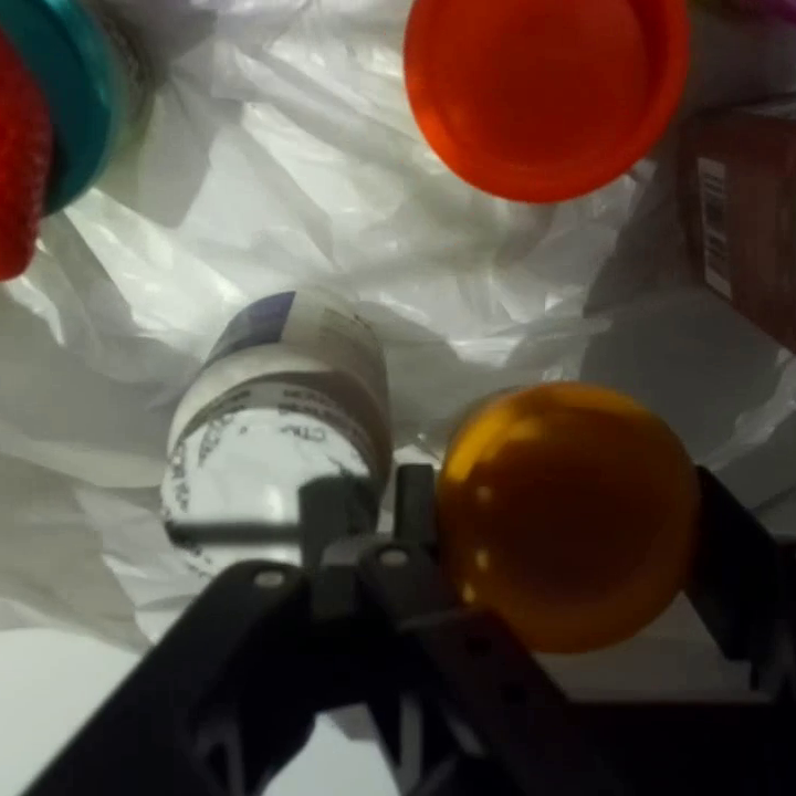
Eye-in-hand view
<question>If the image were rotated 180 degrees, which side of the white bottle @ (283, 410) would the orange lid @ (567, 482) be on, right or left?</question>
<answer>left</answer>
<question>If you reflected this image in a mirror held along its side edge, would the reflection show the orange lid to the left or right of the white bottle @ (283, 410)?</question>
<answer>left</answer>
